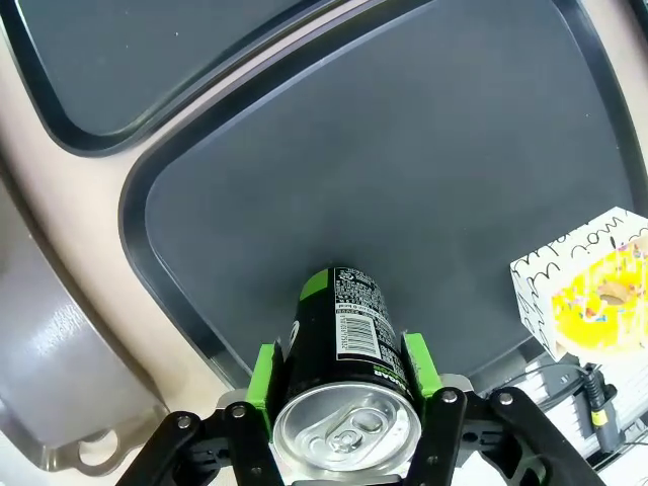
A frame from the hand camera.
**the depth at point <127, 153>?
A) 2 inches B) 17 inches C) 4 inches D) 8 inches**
D) 8 inches

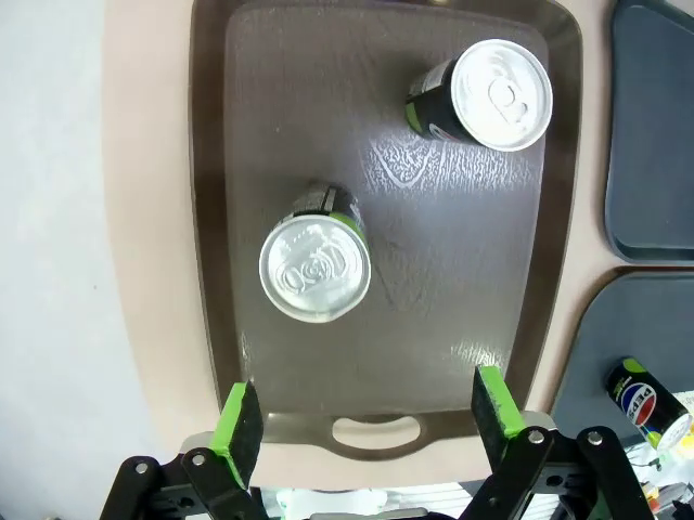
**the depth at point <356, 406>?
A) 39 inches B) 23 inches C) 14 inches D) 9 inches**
C) 14 inches

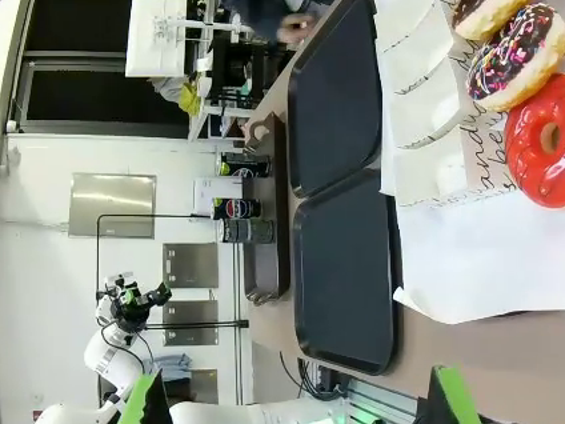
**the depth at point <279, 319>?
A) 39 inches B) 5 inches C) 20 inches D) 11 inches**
A) 39 inches

